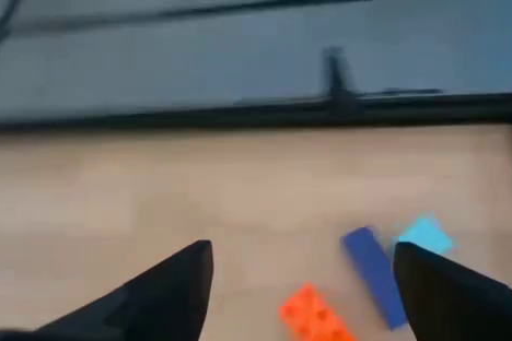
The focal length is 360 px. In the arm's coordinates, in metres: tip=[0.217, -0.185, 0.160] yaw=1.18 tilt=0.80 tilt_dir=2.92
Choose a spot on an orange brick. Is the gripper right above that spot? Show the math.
Orange brick: at (325, 332)
Going straight down, the gripper lands at: (329, 310)
Gap right in the image: about -0.002 m
Gap up in the image: about -0.015 m
Image right, in the arm's axes = (cos(yaw), sin(yaw)) = (cos(1.18), sin(1.18)) = (0.381, 0.925)
Image up, in the arm's axes = (-sin(yaw), cos(yaw)) = (-0.925, 0.381)
Move = gap right * image right + gap up * image up = -0.002 * (0.381, 0.925) + (-0.015) * (-0.925, 0.381) = (0.013, -0.008) m
Goal = tip + move = (0.217, -0.185) + (0.013, -0.008) = (0.230, -0.193) m
Distance to move = sqrt(0.013^2 + (-0.008)^2) = 0.015 m
Lined up (within 0.02 m)? 0.015 < 0.02, so yes
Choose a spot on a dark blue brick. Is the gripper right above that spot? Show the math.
Dark blue brick: at (375, 275)
Going straight down, the gripper lands at: (329, 310)
Gap right in the image: about 0.034 m
Gap up in the image: about 0.024 m
Image right, in the arm's axes = (cos(yaw), sin(yaw)) = (cos(1.18), sin(1.18)) = (0.381, 0.925)
Image up, in the arm's axes = (-sin(yaw), cos(yaw)) = (-0.925, 0.381)
Move = gap right * image right + gap up * image up = 0.034 * (0.381, 0.925) + 0.024 * (-0.925, 0.381) = (-0.009, 0.041) m
Goal = tip + move = (0.217, -0.185) + (-0.009, 0.041) = (0.208, -0.144) m
Distance to move = sqrt((-0.009)^2 + 0.041^2) = 0.042 m
Lined up (within 0.02 m)? 0.042 >= 0.02, so no
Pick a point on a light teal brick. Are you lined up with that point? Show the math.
Light teal brick: at (425, 234)
Going straight down, the gripper lands at: (329, 310)
Gap right in the image: about 0.074 m
Gap up in the image: about 0.053 m
Image right, in the arm's axes = (cos(yaw), sin(yaw)) = (cos(1.18), sin(1.18)) = (0.381, 0.925)
Image up, in the arm's axes = (-sin(yaw), cos(yaw)) = (-0.925, 0.381)
Move = gap right * image right + gap up * image up = 0.074 * (0.381, 0.925) + 0.053 * (-0.925, 0.381) = (-0.021, 0.089) m
Goal = tip + move = (0.217, -0.185) + (-0.021, 0.089) = (0.196, -0.096) m
Distance to move = sqrt((-0.021)^2 + 0.089^2) = 0.091 m
Lined up (within 0.02 m)? 0.091 >= 0.02, so no
